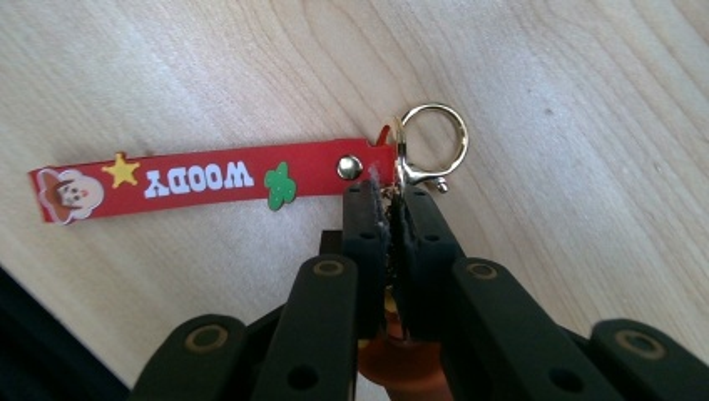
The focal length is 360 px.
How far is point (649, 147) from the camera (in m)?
0.114
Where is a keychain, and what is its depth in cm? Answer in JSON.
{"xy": [124, 186], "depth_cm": 11.4}
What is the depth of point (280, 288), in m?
0.127
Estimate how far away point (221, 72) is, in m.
0.111
